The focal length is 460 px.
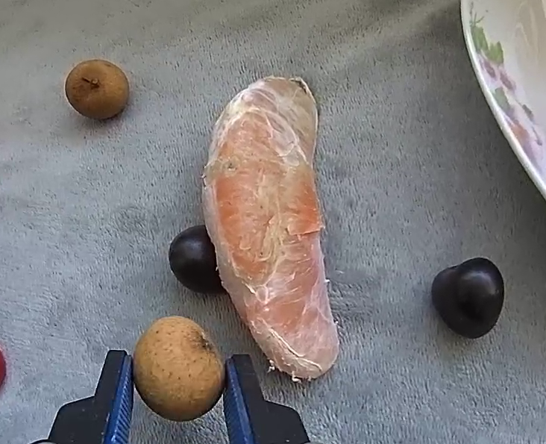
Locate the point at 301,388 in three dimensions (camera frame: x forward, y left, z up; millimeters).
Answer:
(143, -11, -53)

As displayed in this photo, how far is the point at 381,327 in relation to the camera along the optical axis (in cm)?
14.5

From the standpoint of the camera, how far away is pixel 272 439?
0.281 ft

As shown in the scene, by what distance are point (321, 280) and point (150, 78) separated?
0.121 meters

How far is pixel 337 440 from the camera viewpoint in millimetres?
134

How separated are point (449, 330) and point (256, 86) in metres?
0.105

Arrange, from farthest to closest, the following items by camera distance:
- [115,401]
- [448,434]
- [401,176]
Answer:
[401,176], [448,434], [115,401]

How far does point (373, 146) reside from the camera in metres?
0.168

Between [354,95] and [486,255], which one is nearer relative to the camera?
[486,255]

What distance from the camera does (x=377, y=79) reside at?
0.176 m

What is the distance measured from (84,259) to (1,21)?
18.8cm

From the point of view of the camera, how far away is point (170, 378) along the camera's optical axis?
0.348 ft

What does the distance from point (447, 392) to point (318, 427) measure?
44 millimetres

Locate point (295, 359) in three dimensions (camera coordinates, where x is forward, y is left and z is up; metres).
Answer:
(0.132, -0.008, -0.040)

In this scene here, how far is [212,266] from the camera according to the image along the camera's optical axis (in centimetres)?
14.8

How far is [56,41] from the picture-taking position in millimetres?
219

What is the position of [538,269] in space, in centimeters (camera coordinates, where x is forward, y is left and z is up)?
(14.2, -9.5, -1.5)

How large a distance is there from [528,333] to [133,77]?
7.60 inches

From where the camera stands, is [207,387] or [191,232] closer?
[207,387]

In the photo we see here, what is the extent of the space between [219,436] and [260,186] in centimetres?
8.2

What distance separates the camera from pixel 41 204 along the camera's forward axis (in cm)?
18.5

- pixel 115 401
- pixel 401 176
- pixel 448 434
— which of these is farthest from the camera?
pixel 401 176

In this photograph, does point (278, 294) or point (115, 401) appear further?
point (278, 294)
